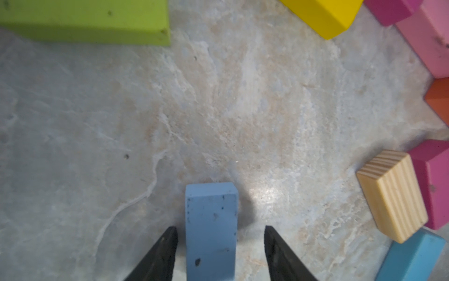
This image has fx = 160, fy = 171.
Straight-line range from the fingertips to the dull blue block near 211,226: 1.6 centimetres.
